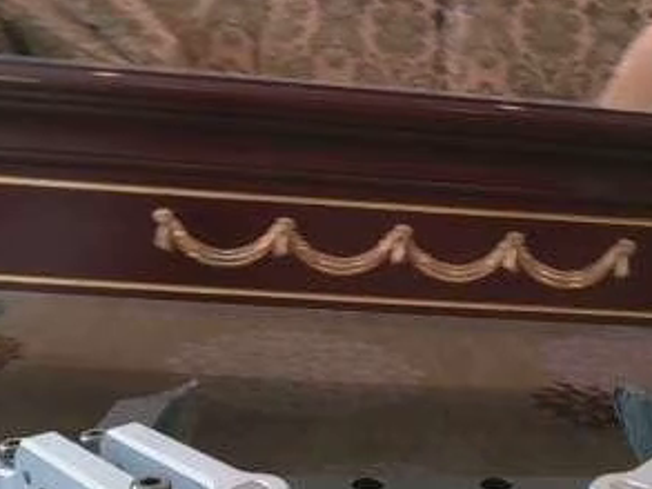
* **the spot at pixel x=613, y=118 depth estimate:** 76.9 centimeters.
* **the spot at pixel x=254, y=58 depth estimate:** 246.1 centimeters.
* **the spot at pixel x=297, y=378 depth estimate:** 150.4 centimeters.
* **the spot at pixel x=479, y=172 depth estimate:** 80.2 centimeters.
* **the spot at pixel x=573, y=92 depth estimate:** 242.2 centimeters.
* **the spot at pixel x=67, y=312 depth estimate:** 179.1 centimeters.
